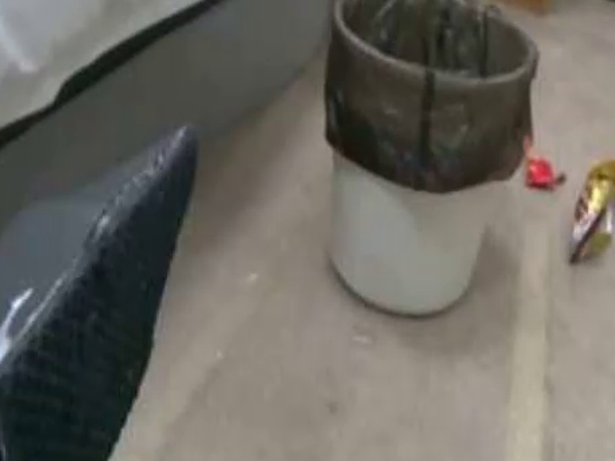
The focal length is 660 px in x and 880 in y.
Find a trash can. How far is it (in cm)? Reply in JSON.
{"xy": [395, 193], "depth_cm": 75.0}
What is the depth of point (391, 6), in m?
0.886
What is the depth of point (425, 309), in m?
0.819
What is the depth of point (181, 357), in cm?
69.9
